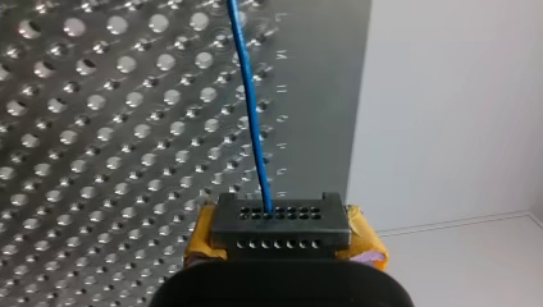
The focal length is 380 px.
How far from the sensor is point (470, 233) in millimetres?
1278

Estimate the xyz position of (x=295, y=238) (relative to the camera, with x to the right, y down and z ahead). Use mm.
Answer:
(6, 22, 112)

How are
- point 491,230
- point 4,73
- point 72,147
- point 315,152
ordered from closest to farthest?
point 4,73 → point 72,147 → point 315,152 → point 491,230

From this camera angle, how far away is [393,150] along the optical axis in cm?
108.4

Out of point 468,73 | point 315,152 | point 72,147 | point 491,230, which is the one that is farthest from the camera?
point 491,230

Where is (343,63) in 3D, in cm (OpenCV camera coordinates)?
(4.1, -5.9, 22.4)

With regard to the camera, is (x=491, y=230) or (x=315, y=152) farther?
(x=491, y=230)

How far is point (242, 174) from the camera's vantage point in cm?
25.5

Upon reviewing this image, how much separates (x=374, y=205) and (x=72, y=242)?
104.9 cm

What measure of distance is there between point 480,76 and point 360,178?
0.409 metres

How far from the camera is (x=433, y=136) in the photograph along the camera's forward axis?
1086 mm

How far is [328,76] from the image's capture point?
0.742 ft

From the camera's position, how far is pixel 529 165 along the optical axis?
1.241 m

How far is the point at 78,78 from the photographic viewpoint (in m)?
0.201

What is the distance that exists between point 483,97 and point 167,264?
3.364 ft

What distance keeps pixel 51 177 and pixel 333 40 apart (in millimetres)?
183

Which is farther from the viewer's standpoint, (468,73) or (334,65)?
(468,73)

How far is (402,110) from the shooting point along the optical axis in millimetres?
999

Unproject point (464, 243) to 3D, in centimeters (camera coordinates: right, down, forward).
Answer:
(61.1, 25.4, 123.9)

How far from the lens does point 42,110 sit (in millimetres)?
207

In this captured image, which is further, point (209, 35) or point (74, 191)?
point (74, 191)

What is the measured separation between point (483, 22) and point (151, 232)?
3.109 ft

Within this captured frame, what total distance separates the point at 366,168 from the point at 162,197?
0.919 m
